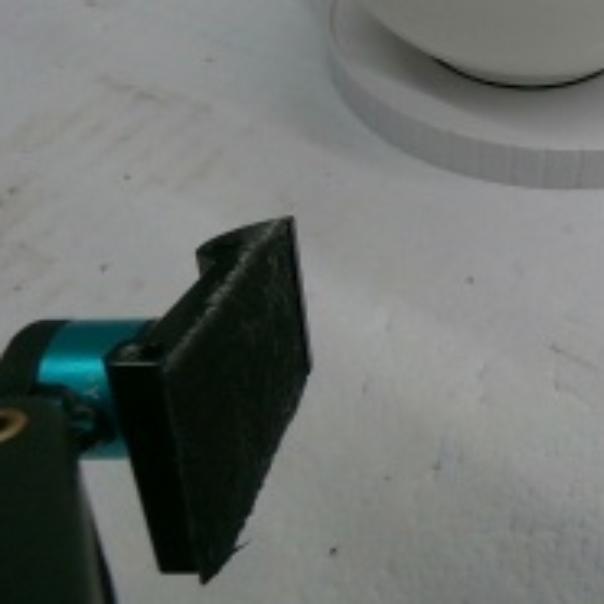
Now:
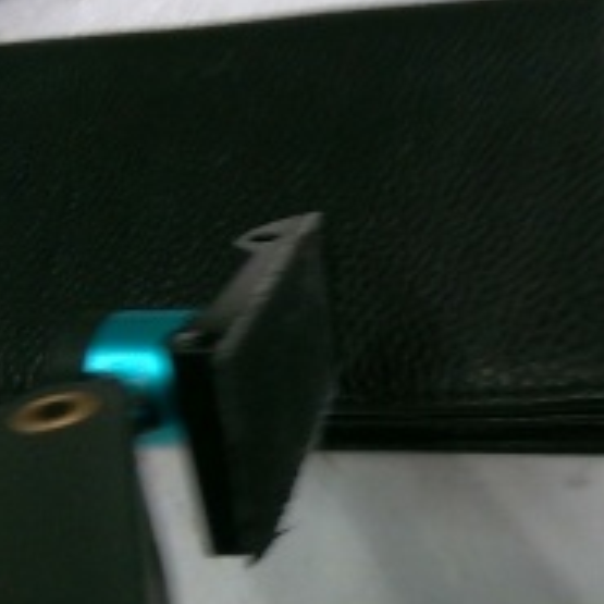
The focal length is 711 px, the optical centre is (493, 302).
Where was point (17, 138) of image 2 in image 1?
out of view
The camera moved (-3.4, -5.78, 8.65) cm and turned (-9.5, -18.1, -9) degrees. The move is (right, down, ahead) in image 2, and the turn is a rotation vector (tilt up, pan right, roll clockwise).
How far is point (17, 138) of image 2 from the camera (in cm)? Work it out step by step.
Match in image 1: out of view, so can't triangulate
Depth by eye: about 15.5 cm
